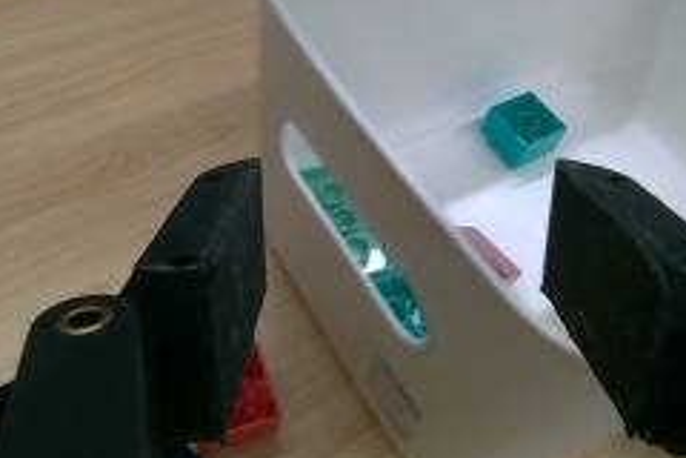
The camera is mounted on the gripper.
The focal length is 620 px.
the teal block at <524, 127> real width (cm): 3.7
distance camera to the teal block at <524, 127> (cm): 33.1
